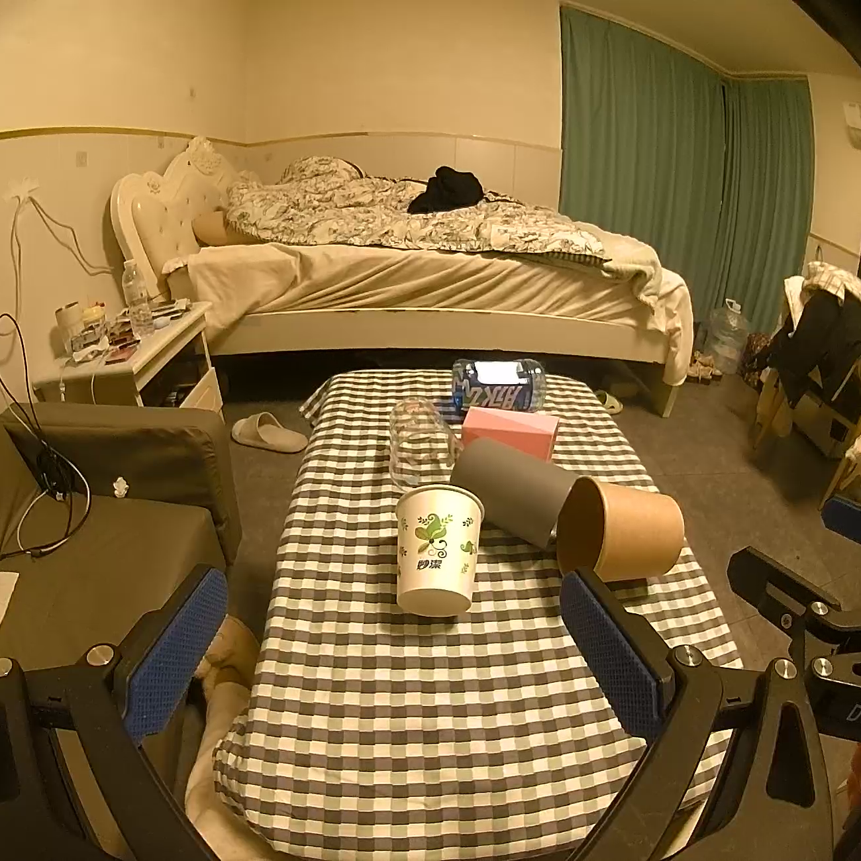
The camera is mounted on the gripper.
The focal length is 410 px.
If the white leaf-print paper cup at x=438, y=550 and the brown paper cup at x=623, y=527 traded places, would the white leaf-print paper cup at x=438, y=550 end up to the right or left of the brown paper cup at x=623, y=527?
=> Right
If a horizontal line sweeps down the photo from its top edge, which would it touch first, the brown paper cup at x=623, y=527 or the blue-wrapped bottle pack?
=> The blue-wrapped bottle pack
Drawing a vertical line through the brown paper cup at x=623, y=527, how many of the white leaf-print paper cup at x=438, y=550 and the brown paper cup at x=623, y=527 lie strictly to its left in the picture: one or none?
=> One
